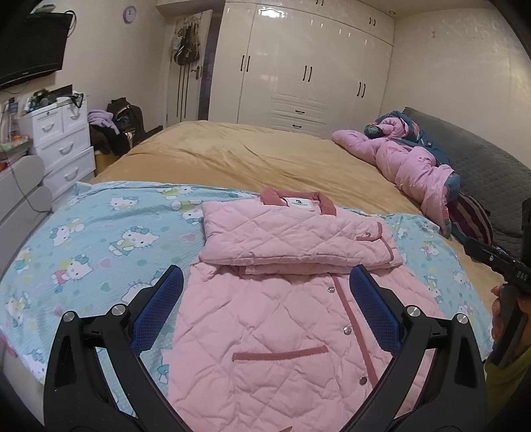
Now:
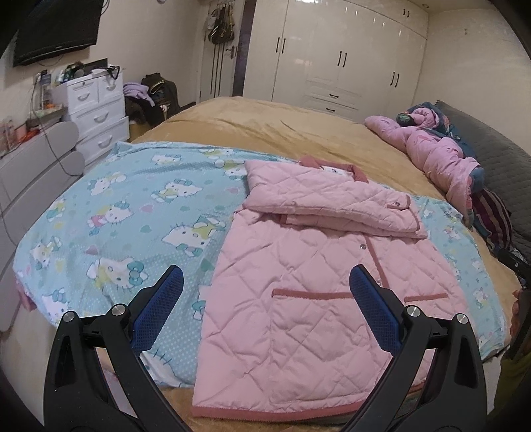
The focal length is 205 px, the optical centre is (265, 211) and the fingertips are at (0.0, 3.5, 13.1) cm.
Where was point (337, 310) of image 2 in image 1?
[302, 369]
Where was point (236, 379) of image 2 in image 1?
out of view
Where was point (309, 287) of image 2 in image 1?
[271, 347]
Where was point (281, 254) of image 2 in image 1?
[241, 313]
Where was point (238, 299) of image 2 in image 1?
[199, 366]
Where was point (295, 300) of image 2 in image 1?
[257, 363]
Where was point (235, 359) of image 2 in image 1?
[203, 421]
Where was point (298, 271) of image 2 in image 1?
[259, 331]
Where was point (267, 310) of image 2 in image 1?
[228, 375]
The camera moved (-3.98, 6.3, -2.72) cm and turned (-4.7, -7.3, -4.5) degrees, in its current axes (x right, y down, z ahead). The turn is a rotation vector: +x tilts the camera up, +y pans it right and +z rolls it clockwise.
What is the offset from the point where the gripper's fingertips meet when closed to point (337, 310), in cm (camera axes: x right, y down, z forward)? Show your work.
Match in image 1: (302, 369)
Lens distortion: too large to triangulate
Depth ≈ 25.7 cm
Right of the camera ≈ 10.4 cm
Down from the camera ≈ 14.3 cm
From the fingertips = (right, down, depth) − fingertips = (10.4, 14.3, 25.7) − (0.0, 3.5, 13.1) = (10.4, 10.8, 12.6) cm
Between the fingers? no
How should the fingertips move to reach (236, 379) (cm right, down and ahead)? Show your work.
Match in image 1: out of view, so can't triangulate
Depth ≈ 17.2 cm
Right of the camera ≈ -3.3 cm
Down from the camera ≈ 19.0 cm
From the fingertips = (right, down, depth) − fingertips = (-3.3, 19.0, 17.2) − (0.0, 3.5, 13.1) = (-3.3, 15.5, 4.1) cm
Between the fingers? no
